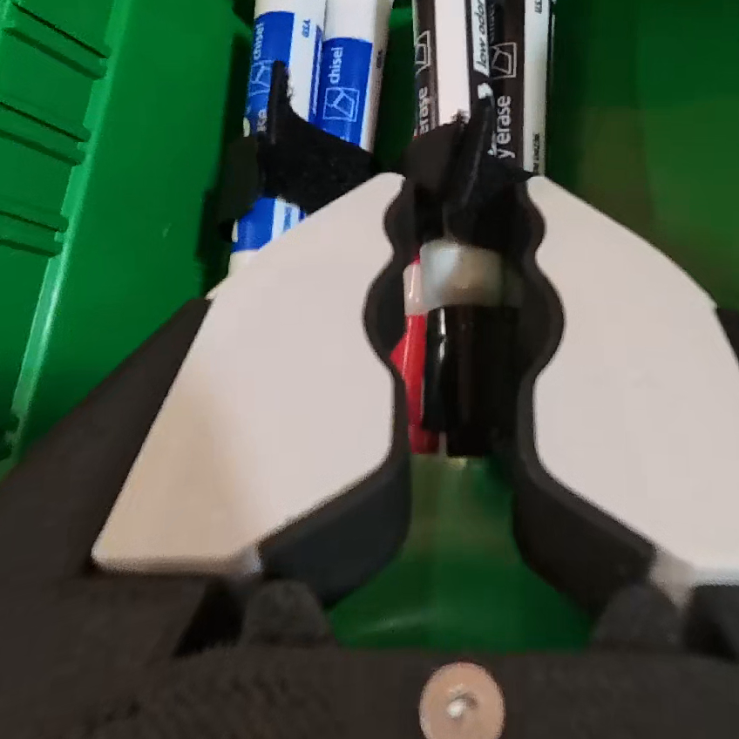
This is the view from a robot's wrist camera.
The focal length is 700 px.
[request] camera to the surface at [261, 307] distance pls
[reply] I'd estimate 9.7 centimetres.
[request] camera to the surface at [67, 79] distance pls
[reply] I'd estimate 17.3 centimetres.
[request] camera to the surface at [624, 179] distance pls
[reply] I'd estimate 15.7 centimetres.
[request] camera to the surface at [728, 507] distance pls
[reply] I'd estimate 7.0 centimetres.
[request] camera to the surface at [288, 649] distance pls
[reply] I'd estimate 6.1 centimetres.
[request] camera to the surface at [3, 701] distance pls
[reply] I'd estimate 6.5 centimetres.
